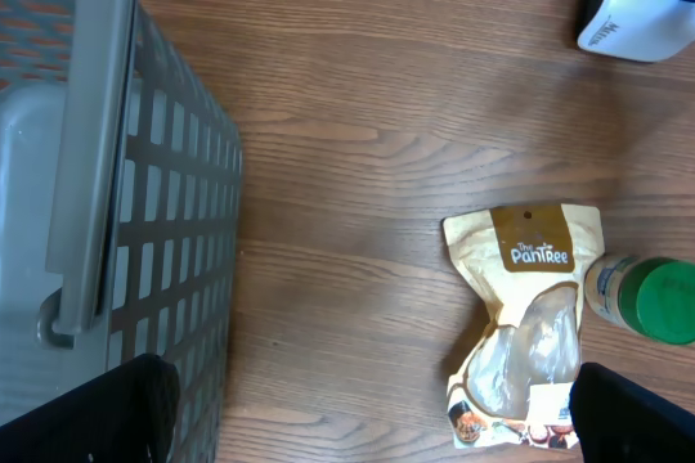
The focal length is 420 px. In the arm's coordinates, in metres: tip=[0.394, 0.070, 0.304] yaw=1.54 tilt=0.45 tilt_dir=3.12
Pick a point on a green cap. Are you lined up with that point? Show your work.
Green cap: pixel (671, 293)
Where the gripper would land: (369, 264)
Gap right in the picture ≈ 0.233 m
Gap up in the picture ≈ -0.012 m
Picture right, in the arm's axes = (cos(yaw), sin(yaw)) = (cos(1.54), sin(1.54)) = (0.031, 1.000)
Picture up, in the arm's axes = (-sin(yaw), cos(yaw)) = (-1.000, 0.031)
Move = gap right · picture right + gap up · picture up = 0.233 · (0.031, 1.000) + (-0.012) · (-1.000, 0.031) = (0.019, 0.233) m
Goal = tip + move = (0.394, 0.070) + (0.019, 0.233) = (0.413, 0.303) m
Distance to move = √(0.019² + 0.233²) = 0.234 m
Lined up (within 0.02 m)? 0.234 ≥ 0.02, so no
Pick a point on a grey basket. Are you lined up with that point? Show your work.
Grey basket: pixel (99, 147)
Where the gripper would land: (369, 264)
Gap right in the picture ≈ -0.085 m
Gap up in the picture ≈ 0.059 m
Picture right, in the arm's axes = (cos(yaw), sin(yaw)) = (cos(1.54), sin(1.54)) = (0.031, 1.000)
Picture up, in the arm's axes = (-sin(yaw), cos(yaw)) = (-1.000, 0.031)
Move = gap right · picture right + gap up · picture up = -0.085 · (0.031, 1.000) + 0.059 · (-1.000, 0.031) = (-0.062, -0.083) m
Goal = tip + move = (0.394, 0.070) + (-0.062, -0.083) = (0.332, -0.013) m
Distance to move = √((-0.062)² + (-0.083)²) = 0.104 m
Lined up (within 0.02 m)? 0.104 ≥ 0.02, so no
